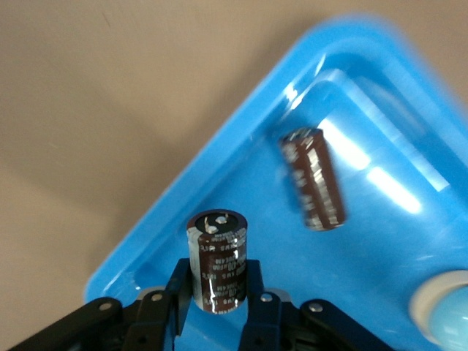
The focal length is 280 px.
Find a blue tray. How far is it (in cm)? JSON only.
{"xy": [219, 156], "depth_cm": 16.2}
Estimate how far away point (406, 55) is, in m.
0.143
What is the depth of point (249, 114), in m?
0.154
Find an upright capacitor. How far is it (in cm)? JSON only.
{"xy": [217, 261], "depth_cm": 13.1}
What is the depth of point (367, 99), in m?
0.176
